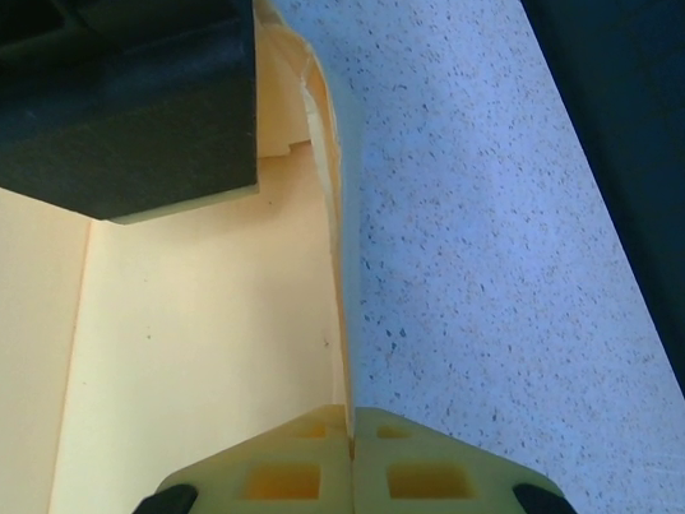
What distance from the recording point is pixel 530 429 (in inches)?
11.36

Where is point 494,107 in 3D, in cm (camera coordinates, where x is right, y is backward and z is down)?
(10.3, -33.5, -10.1)

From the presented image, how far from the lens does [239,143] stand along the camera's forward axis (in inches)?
3.55

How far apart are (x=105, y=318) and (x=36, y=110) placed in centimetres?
10.3

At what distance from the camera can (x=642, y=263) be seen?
1.372 ft

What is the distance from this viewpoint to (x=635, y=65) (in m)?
0.369

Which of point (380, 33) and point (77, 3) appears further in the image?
point (380, 33)

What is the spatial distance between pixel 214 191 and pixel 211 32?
0.043m

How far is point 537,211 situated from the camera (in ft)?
1.115

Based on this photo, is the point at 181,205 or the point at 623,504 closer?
the point at 181,205

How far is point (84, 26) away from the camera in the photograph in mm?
66

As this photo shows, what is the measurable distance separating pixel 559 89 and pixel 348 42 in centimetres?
22.2

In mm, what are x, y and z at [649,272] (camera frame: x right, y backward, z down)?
(260, -418, 13)

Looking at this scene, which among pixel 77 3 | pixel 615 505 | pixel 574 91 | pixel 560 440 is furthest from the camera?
pixel 574 91

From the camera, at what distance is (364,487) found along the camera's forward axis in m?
0.063

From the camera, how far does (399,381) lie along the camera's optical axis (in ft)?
0.784

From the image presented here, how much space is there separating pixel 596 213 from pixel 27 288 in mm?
382

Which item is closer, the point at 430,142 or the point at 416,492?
the point at 416,492

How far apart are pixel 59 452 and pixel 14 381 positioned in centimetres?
2.6

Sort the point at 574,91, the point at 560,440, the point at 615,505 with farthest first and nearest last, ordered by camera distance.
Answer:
the point at 574,91, the point at 615,505, the point at 560,440

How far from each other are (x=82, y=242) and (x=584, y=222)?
0.343 m

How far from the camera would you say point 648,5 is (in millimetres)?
350

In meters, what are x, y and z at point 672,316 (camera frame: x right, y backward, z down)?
(0.281, -0.420, 0.051)
